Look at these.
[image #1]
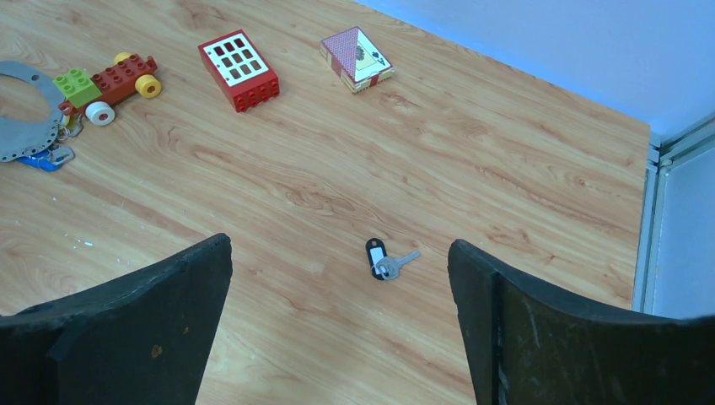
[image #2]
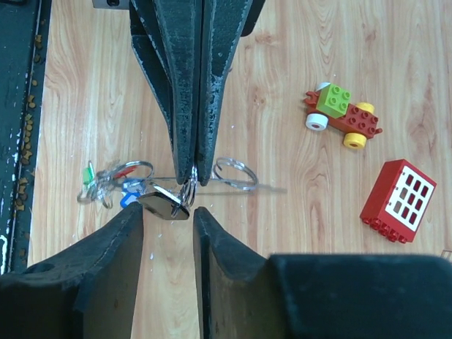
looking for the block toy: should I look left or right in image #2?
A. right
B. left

A. right

